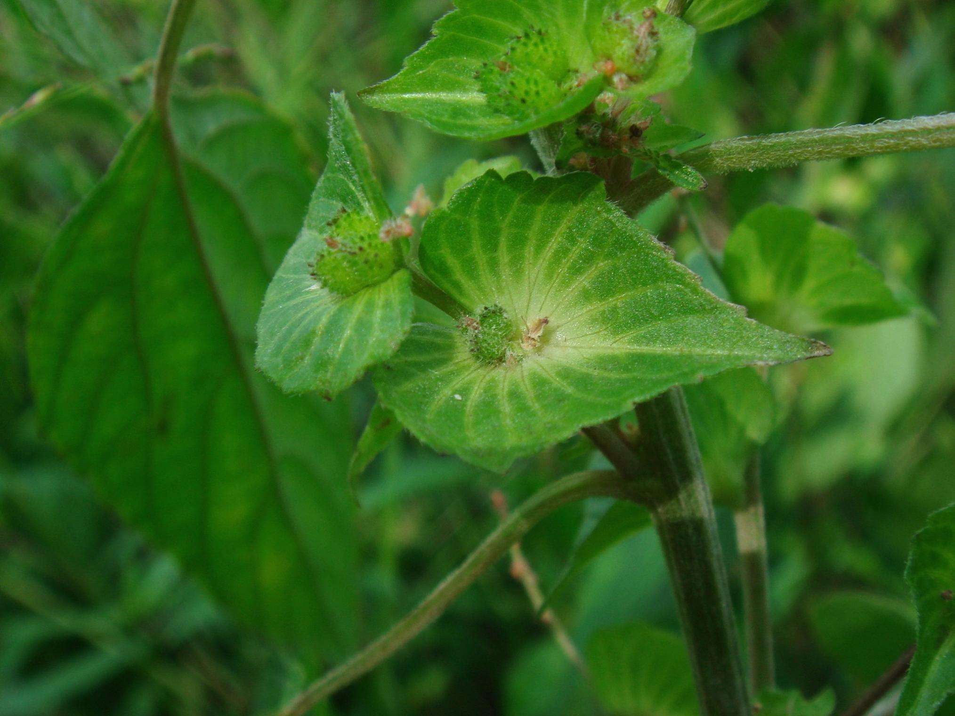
Query: Camera distance of the leaf underside located at (193, 390) in m?
Result: 0.099m
Query: If I'm looking through this camera, how far away is the bumpy seed capsule located at (354, 254) in m?
Result: 0.060m
Query: Tell me the distance from the viewpoint to the leaf with toothed edge located at (558, 320). In m, please.
Result: 0.061m
Query: Looking at this photo, is the spot at (182, 388) or the spot at (716, 337) farther from where the picture was taken?
Result: the spot at (182, 388)
Query: If you measured straight from the spot at (330, 186) to the leaf with toothed edge located at (558, 320) with a ruler, what would you get in m?
Result: 0.012m
Query: Please determine how far apart the bumpy seed capsule located at (354, 254) and the leaf underside located at (193, 390) are. In m, please.
Result: 0.042m
